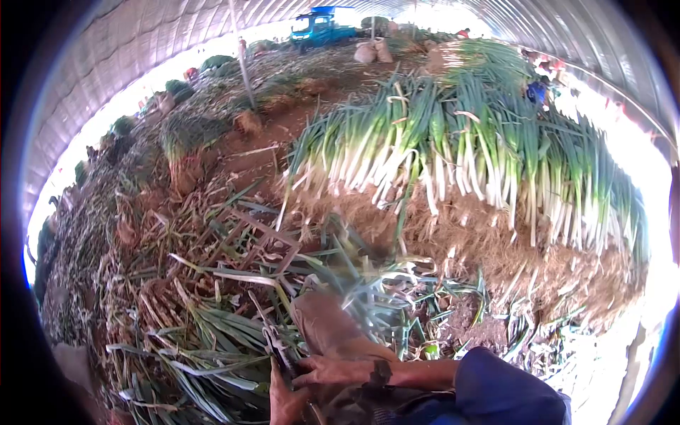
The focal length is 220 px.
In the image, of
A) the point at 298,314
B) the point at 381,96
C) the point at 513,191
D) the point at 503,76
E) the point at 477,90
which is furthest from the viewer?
the point at 503,76

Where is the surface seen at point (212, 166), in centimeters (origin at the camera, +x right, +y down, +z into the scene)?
(-145.2, -49.9, 182.1)

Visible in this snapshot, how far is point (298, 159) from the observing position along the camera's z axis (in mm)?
1439

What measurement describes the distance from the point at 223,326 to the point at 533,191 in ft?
4.592

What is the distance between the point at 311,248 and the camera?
1.275 metres

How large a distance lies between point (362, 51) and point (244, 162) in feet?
13.524

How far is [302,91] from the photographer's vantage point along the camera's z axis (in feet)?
9.072

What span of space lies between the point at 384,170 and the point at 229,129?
2.190 metres

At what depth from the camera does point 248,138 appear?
2.036 metres

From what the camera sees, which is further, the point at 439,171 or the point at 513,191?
the point at 439,171

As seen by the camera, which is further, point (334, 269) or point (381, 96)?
point (381, 96)

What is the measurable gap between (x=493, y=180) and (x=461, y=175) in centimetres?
16.2

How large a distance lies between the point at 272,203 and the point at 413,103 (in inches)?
45.42

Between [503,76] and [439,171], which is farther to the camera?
[503,76]

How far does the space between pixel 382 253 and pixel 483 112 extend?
0.923 meters

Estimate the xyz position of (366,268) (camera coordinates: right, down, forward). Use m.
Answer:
(0.059, 0.263, 1.082)

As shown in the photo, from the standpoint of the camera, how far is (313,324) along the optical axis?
1.823ft

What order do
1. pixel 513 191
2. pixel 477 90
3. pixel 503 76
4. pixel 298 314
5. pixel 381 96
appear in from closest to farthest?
pixel 298 314 → pixel 513 191 → pixel 477 90 → pixel 381 96 → pixel 503 76

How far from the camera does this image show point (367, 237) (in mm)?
1149

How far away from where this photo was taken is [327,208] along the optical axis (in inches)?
49.20

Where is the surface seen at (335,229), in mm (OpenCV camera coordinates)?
(-114, 75, 1240)

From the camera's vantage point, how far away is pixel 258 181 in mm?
1648

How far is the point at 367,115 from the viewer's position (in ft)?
4.201
